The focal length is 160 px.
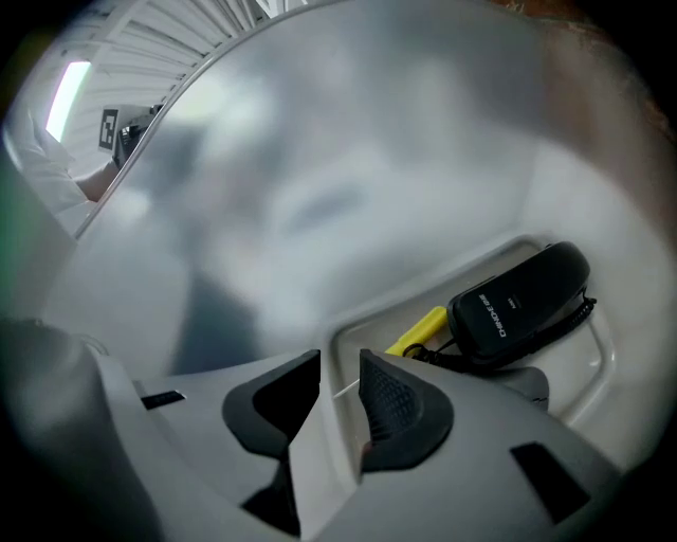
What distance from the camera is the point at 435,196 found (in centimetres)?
23.1

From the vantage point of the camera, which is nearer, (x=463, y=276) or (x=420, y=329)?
(x=420, y=329)

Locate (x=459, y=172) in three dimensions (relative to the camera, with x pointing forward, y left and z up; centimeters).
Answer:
(22.7, -22.5, 19.0)

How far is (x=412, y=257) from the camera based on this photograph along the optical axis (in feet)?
0.657

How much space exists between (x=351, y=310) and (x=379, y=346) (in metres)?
0.056

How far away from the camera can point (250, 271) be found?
301mm

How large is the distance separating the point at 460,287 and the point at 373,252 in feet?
0.407

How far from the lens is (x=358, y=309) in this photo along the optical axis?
19.9 cm

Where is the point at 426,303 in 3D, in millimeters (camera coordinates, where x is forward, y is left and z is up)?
(166, -99, -33)

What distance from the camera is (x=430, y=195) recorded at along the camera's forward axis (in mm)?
235

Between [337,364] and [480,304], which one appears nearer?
[480,304]

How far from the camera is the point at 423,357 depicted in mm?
122

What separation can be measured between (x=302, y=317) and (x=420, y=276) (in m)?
0.173

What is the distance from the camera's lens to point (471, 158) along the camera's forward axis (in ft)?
0.729

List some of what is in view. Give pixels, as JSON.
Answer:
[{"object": "box floor", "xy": [587, 365]}]

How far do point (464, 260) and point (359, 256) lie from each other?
143 mm

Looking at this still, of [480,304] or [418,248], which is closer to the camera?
[480,304]

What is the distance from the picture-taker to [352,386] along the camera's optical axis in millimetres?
159
